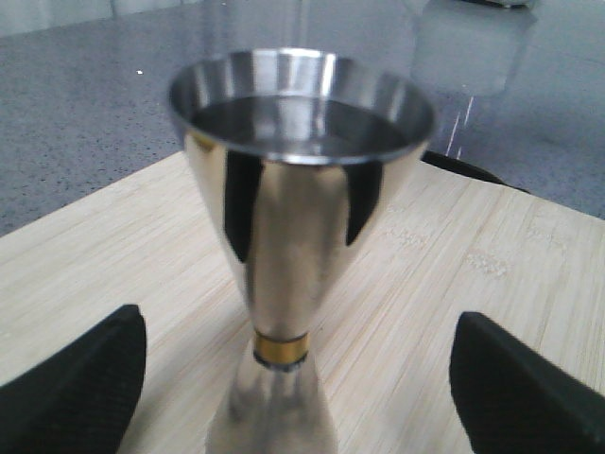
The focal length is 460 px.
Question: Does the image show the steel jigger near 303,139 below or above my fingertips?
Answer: Above.

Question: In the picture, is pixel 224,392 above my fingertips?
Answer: No.

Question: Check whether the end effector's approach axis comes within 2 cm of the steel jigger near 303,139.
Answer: No.

